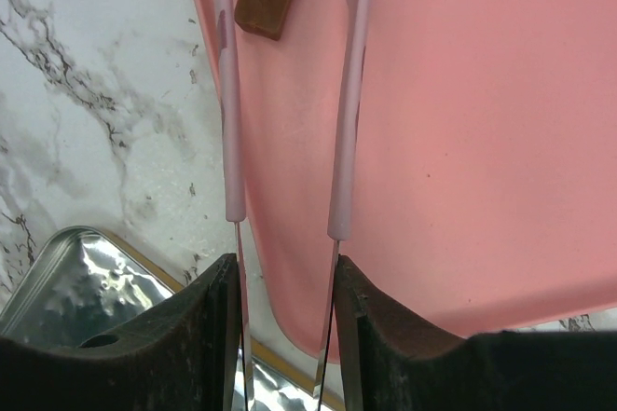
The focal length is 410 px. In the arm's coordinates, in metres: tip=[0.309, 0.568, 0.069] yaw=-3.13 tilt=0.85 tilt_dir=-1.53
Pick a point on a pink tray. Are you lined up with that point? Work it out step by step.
Pink tray: pixel (523, 223)
Where the gripper would land, going straight down: (295, 248)
Error right in the image: about 0.106 m
Error up in the image: about 0.011 m
Image right, in the arm's axes = (cos(yaw), sin(yaw)) = (cos(-3.13), sin(-3.13)) = (-1.000, -0.012)
Image up, in the arm's axes = (-sin(yaw), cos(yaw)) = (0.012, -1.000)
Move = error right * image right + error up * image up = 0.106 * (-1.000, -0.012) + 0.011 * (0.012, -1.000) = (-0.106, -0.012) m
New position = tip + move = (0.309, 0.568) + (-0.106, -0.012) = (0.203, 0.556) m
Length of the move = sqrt((-0.106)^2 + (-0.012)^2) = 0.107 m
Lined up (within 0.02 m)? 0.107 >= 0.02, so no
